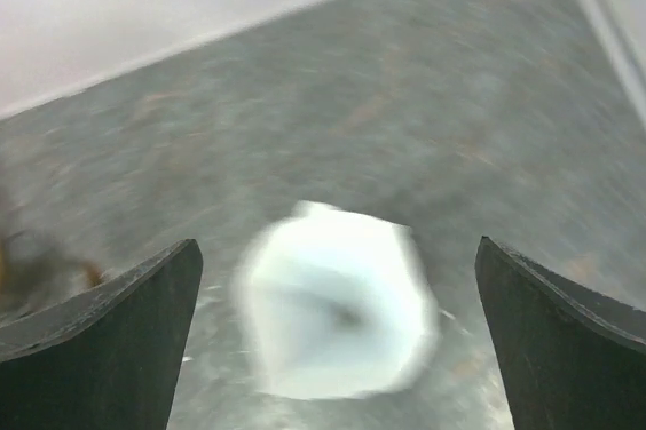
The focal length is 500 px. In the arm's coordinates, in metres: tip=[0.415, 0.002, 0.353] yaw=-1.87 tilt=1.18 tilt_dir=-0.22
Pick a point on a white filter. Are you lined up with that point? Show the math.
White filter: at (337, 305)
Where the gripper would land if it went straight down: (386, 290)
Gap right in the image ≈ -0.026 m
Gap up in the image ≈ -0.007 m
Image right, in the arm's axes = (cos(yaw), sin(yaw)) = (cos(-1.87), sin(-1.87)) = (-0.295, -0.956)
Image up, in the arm's axes = (-sin(yaw), cos(yaw)) = (0.956, -0.295)
Move = gap right × image right + gap up × image up = -0.026 × (-0.295, -0.956) + (-0.007) × (0.956, -0.295) = (0.001, 0.027) m
Target = tip + move = (0.415, 0.002) + (0.001, 0.027) = (0.416, 0.029) m
Length of the move = √(0.001² + 0.027²) = 0.027 m
Lined up (within 0.02 m)? 0.027 ≥ 0.02, so no
